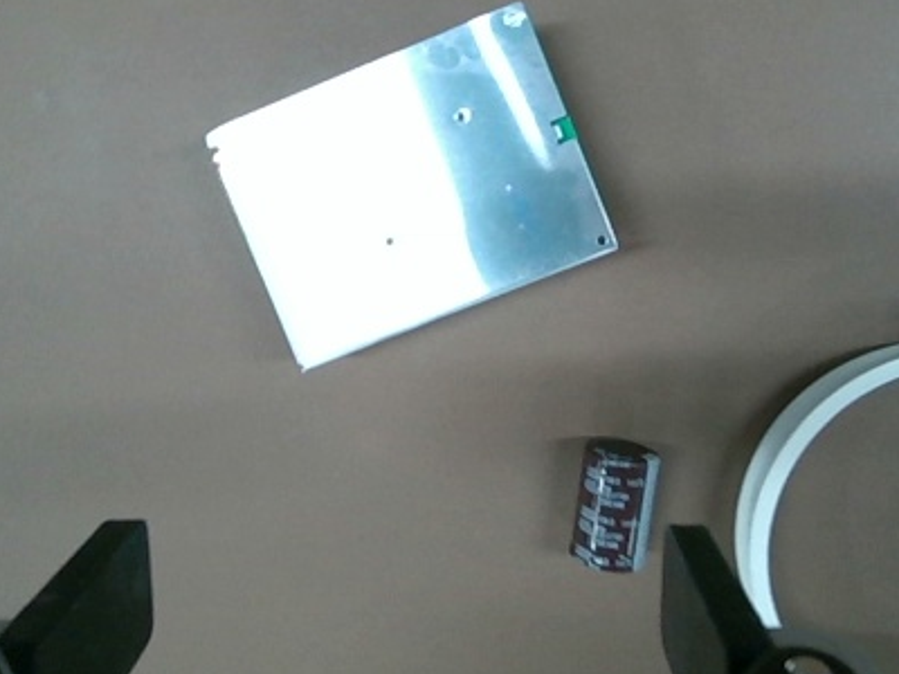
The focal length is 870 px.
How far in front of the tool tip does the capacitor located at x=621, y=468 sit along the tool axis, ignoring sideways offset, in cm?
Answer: 17.0
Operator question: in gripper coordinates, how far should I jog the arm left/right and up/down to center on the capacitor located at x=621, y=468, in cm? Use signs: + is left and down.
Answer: (-7.2, 4.0)
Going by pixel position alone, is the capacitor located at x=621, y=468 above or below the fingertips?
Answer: above
